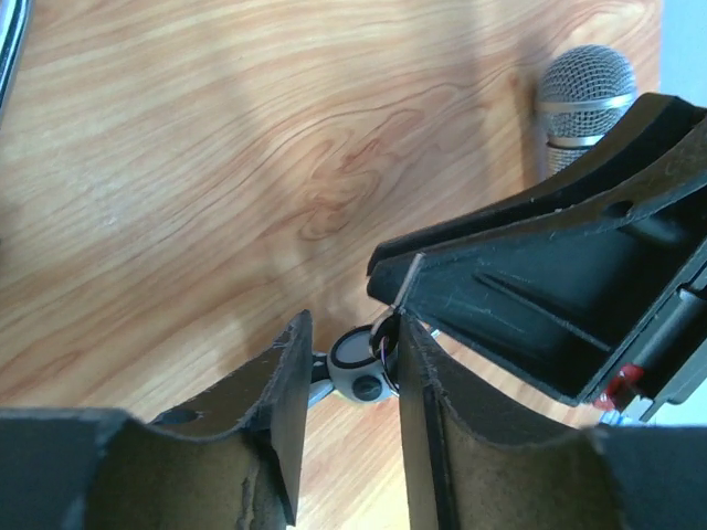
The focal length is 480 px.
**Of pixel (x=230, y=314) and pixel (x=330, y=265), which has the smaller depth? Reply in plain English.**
Pixel (x=230, y=314) is nearer the lens.

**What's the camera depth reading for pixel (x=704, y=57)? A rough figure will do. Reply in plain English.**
18 inches from the camera.

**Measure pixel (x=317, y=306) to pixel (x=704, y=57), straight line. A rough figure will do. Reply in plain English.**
That's roughly 19 inches.

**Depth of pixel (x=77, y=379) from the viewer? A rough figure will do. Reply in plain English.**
I'd estimate 5 inches.

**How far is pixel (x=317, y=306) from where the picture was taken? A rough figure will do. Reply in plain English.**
Its depth is about 7 inches.

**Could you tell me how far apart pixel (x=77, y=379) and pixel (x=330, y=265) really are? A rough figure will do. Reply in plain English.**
About 4 inches, straight-line.

